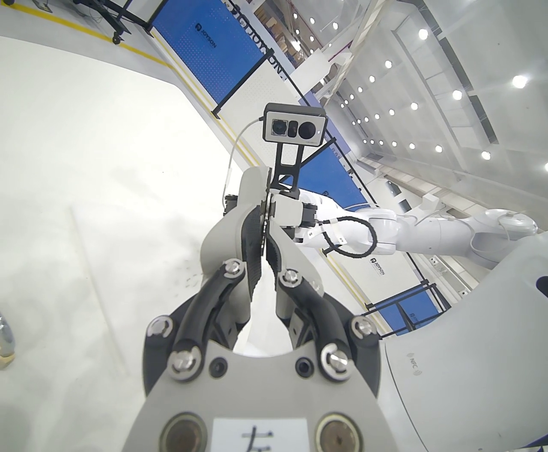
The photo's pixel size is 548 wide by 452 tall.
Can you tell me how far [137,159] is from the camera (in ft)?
1.150

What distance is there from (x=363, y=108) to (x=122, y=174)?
8288 millimetres

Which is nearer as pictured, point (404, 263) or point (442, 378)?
point (442, 378)

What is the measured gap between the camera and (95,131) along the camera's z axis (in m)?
0.303

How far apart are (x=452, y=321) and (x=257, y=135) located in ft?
10.925

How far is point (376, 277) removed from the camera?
13.546ft

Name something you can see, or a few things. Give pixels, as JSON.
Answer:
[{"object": "flat silver metal key", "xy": [265, 204]}]

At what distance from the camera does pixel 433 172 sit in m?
6.182

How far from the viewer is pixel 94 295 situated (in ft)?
0.665

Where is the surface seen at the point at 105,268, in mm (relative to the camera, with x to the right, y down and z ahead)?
(-182, 48, 224)

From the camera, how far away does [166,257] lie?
0.975 feet

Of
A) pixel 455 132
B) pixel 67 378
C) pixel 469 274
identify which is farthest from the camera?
pixel 455 132

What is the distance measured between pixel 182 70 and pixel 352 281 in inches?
191.20

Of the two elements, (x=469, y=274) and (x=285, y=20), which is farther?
(x=285, y=20)

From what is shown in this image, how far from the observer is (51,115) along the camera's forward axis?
0.827ft

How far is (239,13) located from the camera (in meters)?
2.547

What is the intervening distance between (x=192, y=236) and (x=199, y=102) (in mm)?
3307

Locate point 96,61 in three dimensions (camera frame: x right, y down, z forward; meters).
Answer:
(-0.349, -0.338, 0.384)
